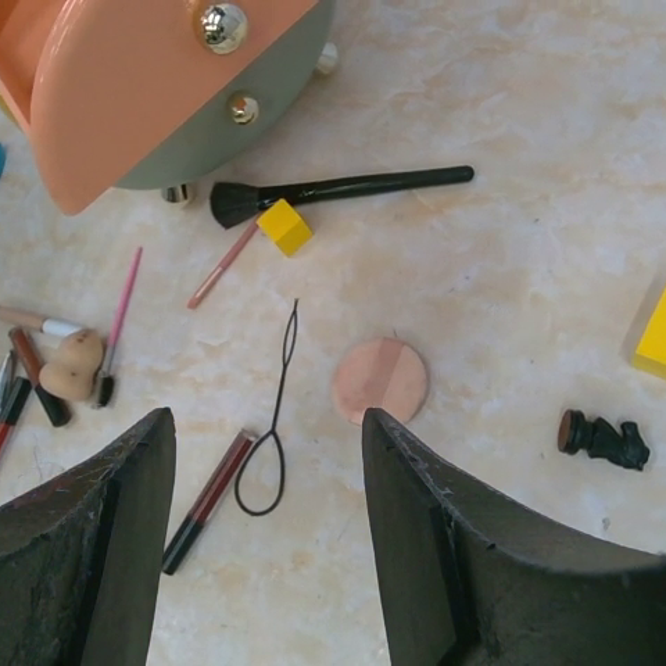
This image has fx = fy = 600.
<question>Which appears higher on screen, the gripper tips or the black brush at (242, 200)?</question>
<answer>The black brush at (242, 200) is higher in the image.</answer>
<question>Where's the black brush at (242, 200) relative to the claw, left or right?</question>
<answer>Left, as far as I can tell.</answer>
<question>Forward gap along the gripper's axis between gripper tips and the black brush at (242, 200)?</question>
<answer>The black brush at (242, 200) is 285 mm ahead.</answer>
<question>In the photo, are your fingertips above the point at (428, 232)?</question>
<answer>No.</answer>
